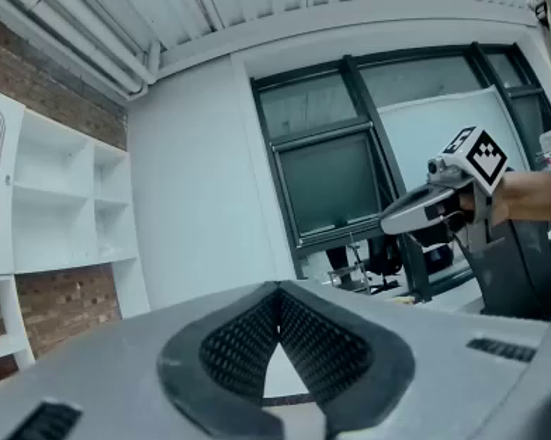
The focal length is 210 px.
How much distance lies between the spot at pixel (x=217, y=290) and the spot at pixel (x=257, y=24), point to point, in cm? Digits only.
213.5
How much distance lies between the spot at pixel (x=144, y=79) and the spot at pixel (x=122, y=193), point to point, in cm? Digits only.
89.8
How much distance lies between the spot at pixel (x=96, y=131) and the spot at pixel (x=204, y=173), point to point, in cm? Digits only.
92.4
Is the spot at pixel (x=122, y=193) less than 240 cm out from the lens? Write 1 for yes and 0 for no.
1
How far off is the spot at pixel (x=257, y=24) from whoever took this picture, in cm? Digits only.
131.2
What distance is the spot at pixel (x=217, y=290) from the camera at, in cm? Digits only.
144.8
